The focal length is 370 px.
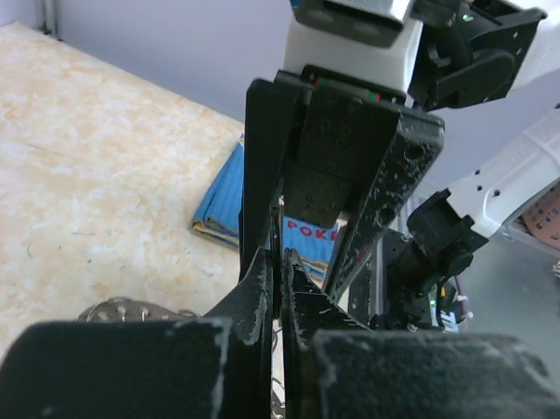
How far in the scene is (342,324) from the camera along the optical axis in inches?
3.05

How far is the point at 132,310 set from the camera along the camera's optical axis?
1.214 ft

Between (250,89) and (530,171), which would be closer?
(250,89)

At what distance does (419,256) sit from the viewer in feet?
1.581

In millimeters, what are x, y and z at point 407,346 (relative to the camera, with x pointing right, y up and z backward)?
(11, -12, -32)

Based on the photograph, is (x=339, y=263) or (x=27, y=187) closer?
(x=339, y=263)

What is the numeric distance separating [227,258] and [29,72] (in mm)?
454

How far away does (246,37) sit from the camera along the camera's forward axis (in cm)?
66.9

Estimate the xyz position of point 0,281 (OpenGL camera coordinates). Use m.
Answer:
(-0.267, -0.069, -0.343)

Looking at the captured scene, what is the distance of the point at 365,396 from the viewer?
1.17 inches

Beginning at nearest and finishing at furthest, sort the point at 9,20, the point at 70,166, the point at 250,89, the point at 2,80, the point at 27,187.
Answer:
the point at 250,89
the point at 27,187
the point at 70,166
the point at 2,80
the point at 9,20

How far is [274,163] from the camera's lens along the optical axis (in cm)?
17.0

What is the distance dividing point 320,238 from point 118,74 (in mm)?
481

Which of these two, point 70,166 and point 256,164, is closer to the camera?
point 256,164

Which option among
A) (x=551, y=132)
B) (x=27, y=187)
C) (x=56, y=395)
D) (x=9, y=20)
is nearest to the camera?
(x=56, y=395)

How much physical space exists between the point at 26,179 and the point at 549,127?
1.935ft

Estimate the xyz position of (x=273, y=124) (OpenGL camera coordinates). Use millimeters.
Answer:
(-3, 38, -162)

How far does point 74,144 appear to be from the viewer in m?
0.503

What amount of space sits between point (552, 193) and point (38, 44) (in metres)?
1.044

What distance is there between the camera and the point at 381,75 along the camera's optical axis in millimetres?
160

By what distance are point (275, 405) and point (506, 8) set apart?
29.1 cm

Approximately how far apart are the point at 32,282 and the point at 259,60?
0.530m

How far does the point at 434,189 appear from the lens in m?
0.775
